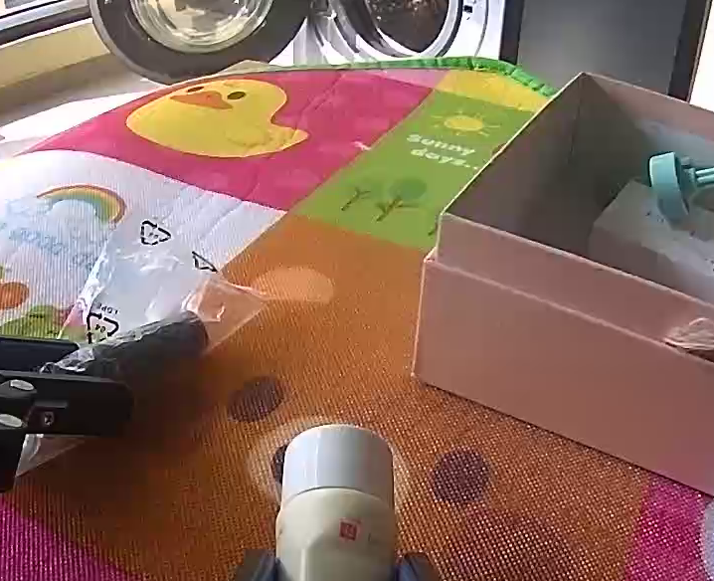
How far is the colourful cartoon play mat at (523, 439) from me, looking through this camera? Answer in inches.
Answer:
That's 9.6 in.
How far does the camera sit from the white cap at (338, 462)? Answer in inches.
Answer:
That's 5.2 in.
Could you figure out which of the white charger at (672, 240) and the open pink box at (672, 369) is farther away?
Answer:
The white charger is further away.
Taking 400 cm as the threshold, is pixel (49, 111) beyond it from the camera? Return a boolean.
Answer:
false
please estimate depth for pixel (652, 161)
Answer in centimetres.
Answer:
Close to 31.6 cm.
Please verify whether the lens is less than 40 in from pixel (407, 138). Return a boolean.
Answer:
true
